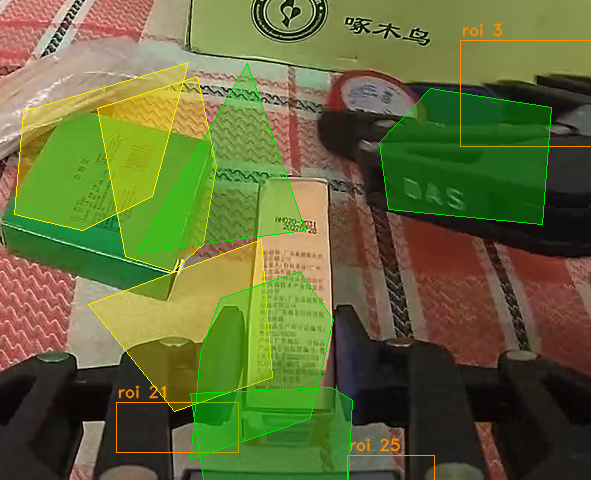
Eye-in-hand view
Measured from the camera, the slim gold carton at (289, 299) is 137 mm away.
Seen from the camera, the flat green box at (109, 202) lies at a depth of 176 mm.
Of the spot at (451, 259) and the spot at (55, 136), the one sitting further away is the spot at (451, 259).
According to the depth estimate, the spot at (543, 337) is 205 mm from the camera.
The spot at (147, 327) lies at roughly 175 mm from the camera.
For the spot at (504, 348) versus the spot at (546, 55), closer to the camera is the spot at (504, 348).
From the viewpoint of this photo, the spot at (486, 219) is 145 mm away.
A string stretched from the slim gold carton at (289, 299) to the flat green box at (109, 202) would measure 77 mm.
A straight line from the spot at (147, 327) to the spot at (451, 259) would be 123 mm long.
